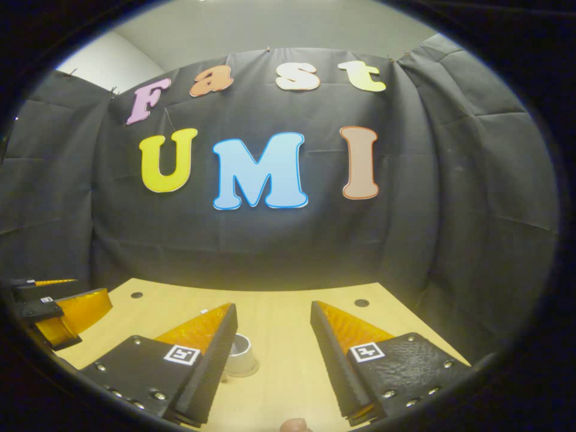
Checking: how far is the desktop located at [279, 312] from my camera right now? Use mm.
564

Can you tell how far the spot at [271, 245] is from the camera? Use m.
0.719

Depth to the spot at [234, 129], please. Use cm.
69.5

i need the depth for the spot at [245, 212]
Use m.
0.714

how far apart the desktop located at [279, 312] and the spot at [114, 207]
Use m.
0.957

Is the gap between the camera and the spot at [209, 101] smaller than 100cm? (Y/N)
Y

